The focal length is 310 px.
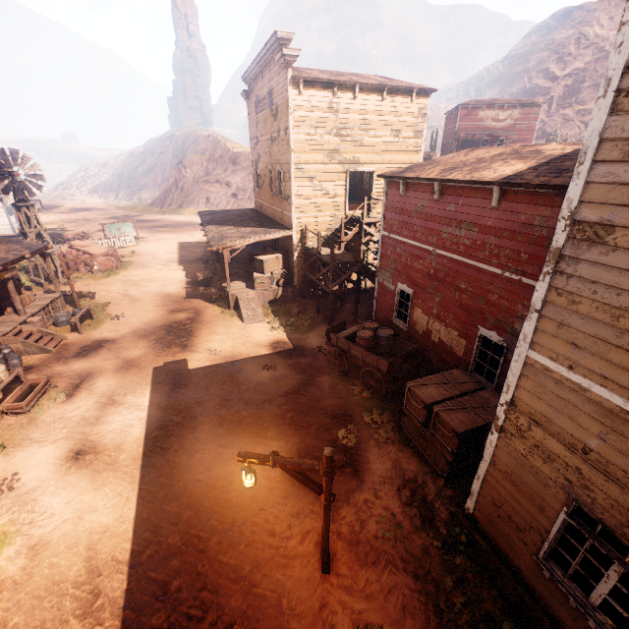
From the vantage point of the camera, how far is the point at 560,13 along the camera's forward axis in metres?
67.0

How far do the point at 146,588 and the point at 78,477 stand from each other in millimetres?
3885

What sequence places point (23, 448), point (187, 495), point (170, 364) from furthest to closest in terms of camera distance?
point (170, 364), point (23, 448), point (187, 495)

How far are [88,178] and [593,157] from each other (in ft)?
301

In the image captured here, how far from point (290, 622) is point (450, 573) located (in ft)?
10.8

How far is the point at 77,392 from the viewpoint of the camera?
1152cm

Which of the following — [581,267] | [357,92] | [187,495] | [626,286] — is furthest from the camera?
[357,92]

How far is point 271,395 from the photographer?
11.4m

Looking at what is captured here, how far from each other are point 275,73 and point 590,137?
16.9m

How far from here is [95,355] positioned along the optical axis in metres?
13.8

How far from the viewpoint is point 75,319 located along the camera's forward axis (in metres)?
15.0

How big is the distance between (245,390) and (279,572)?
6.02 m

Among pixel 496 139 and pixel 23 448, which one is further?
pixel 496 139

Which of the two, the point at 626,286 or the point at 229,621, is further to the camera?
the point at 229,621

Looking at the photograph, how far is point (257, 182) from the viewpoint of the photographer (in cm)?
2353

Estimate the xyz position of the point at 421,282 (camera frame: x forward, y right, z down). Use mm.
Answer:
(11094, 3761, -1127)

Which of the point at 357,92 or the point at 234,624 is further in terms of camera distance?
the point at 357,92

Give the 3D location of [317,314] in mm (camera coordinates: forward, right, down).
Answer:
(17219, 188, 27)

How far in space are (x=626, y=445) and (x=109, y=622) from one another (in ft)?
28.6

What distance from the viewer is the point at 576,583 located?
4645 millimetres

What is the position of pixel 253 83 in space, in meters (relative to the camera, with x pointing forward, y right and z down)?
(20.27, -3.96, -14.91)

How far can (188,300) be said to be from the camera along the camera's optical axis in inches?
760

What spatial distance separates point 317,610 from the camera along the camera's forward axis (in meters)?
5.89
